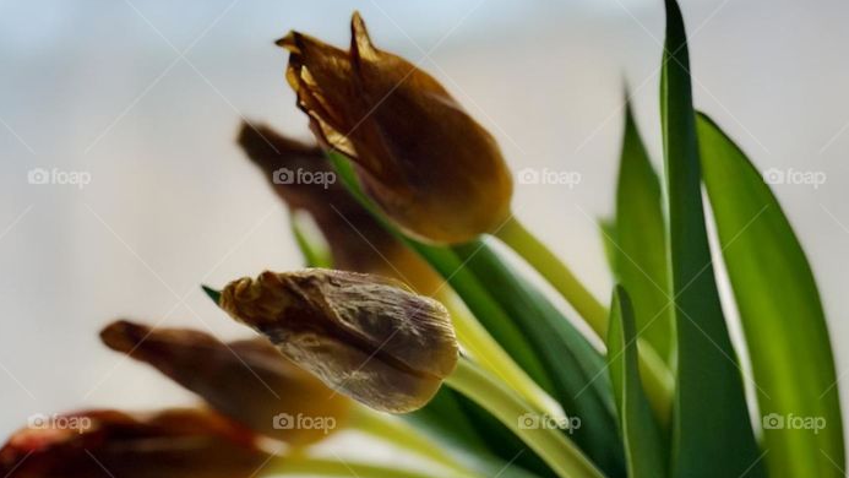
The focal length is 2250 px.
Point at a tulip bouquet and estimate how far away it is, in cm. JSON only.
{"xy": [504, 367], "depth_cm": 54.2}
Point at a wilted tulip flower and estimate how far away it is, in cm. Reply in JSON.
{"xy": [131, 463], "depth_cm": 51.1}
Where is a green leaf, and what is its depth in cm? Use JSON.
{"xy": [713, 396], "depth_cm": 49.2}
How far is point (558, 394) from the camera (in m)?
0.520
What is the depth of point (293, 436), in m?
0.524
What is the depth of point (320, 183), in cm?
53.2
